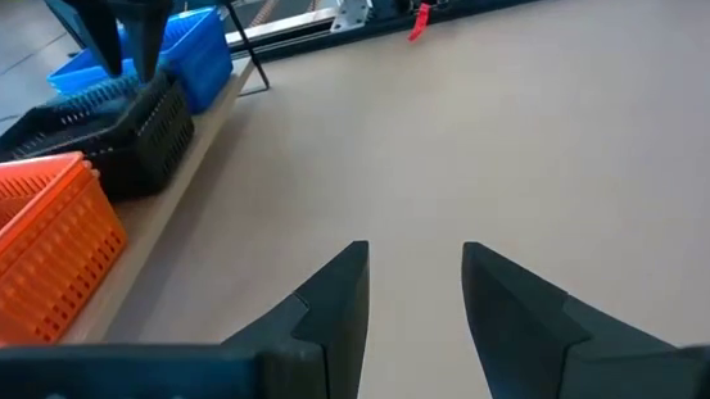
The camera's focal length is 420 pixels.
**In the image from the wrist camera, what shift lines the gripper up on the blue basket at (197, 59)?**
Left by 7.5 inches, up by 1.3 inches.

**the black basket at (122, 122) less than 9 inches from the end effector fingertips
Return a boolean.**
False

**Check the distance from my fingertips to the orange basket at (45, 237).**
About 9.5 inches.

**Tell me how far into the scene the blue basket at (197, 59) sits, measured from the camera.**
About 16.1 inches.

